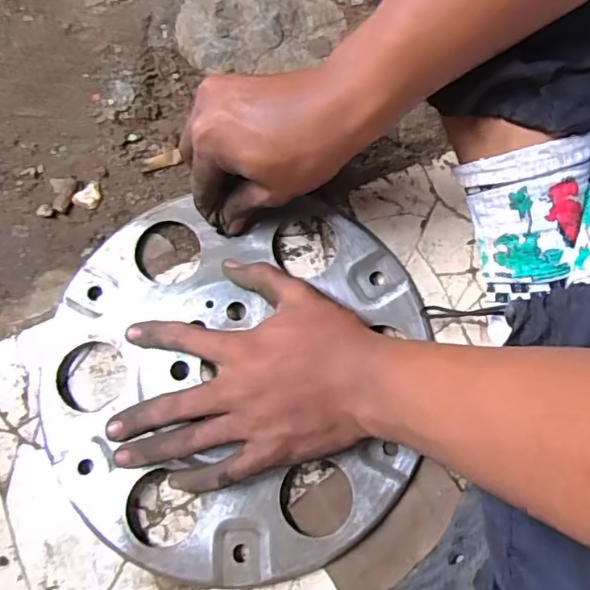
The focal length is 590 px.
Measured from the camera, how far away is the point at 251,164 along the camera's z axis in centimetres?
34.8

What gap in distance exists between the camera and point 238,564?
15.22 inches

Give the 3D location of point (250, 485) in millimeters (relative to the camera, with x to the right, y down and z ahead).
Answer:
(-28, 123, 393)

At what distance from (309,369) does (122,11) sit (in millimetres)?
333

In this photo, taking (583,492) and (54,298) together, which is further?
(54,298)

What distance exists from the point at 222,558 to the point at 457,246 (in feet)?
0.874

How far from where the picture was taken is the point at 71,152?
459 millimetres

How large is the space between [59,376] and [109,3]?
0.982 feet

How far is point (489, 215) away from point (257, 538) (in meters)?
0.254

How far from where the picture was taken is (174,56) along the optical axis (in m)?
0.467

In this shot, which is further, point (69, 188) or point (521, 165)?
point (69, 188)

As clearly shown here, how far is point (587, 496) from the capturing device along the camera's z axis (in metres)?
0.187

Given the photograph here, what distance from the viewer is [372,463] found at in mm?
396

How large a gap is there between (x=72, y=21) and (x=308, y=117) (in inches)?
10.56

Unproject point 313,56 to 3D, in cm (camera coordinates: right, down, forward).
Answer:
(1.4, -18.6, 44.3)

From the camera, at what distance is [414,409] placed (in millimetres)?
296

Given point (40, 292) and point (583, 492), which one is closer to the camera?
point (583, 492)

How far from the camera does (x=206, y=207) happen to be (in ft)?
1.330

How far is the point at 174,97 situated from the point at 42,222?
139 mm

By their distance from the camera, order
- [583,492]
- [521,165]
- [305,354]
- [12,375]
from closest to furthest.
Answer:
[583,492], [521,165], [305,354], [12,375]

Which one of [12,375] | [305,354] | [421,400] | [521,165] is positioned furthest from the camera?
[12,375]

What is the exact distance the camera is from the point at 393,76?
0.300 m

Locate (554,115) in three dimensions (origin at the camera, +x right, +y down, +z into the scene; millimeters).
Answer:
(146, -101, 315)
